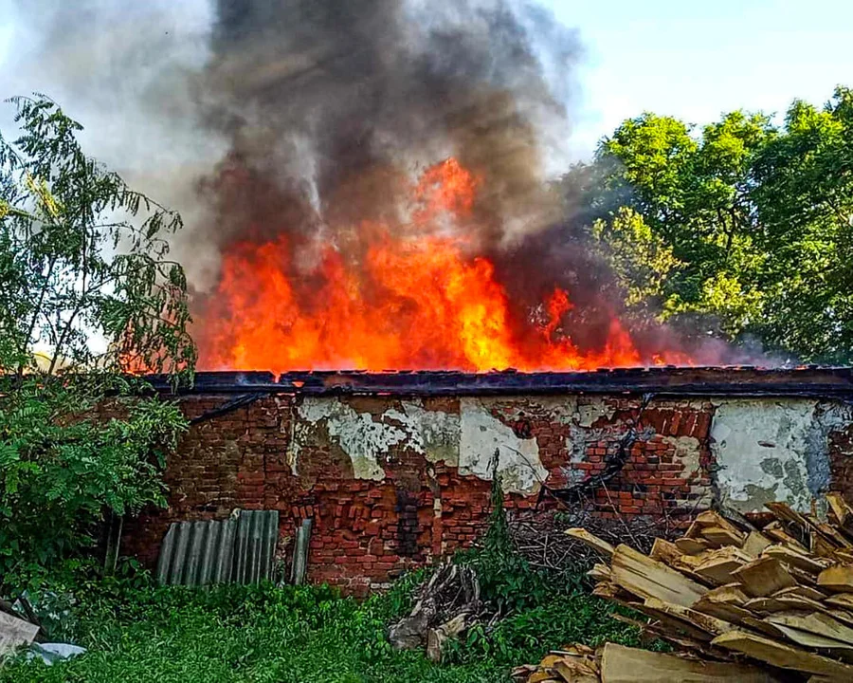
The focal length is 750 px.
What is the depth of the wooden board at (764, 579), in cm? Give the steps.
Edge pixels: (741, 586), (788, 568)
True size ~ 30.3 cm
Size in the image = sqrt((788 - 741)**2 + (586 - 568)**2) = 50 px
Distance from the camera = focal length * true size / size in the image = 750 * 30.3 / 50 = 454.5 cm
